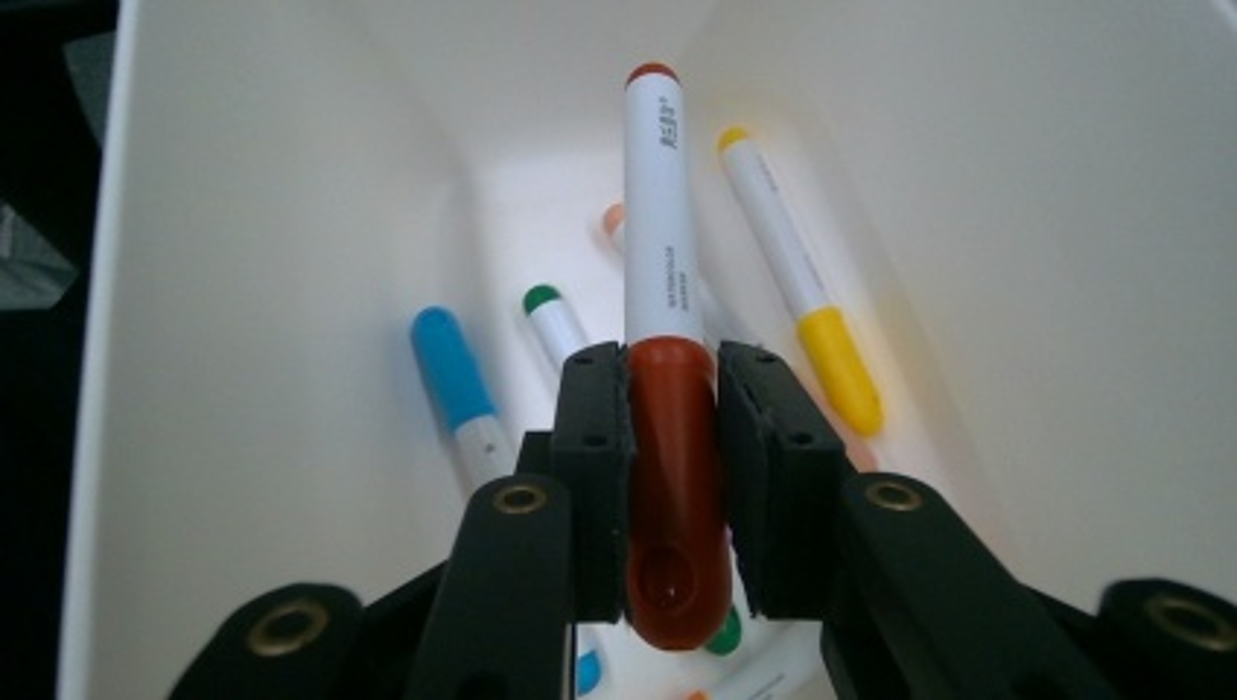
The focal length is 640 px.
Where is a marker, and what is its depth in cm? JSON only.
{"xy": [827, 342], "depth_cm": 22.2}
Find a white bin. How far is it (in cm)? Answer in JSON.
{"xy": [366, 144], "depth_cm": 20.7}
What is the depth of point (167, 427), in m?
0.09
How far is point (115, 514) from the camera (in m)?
0.07
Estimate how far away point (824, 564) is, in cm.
7.7
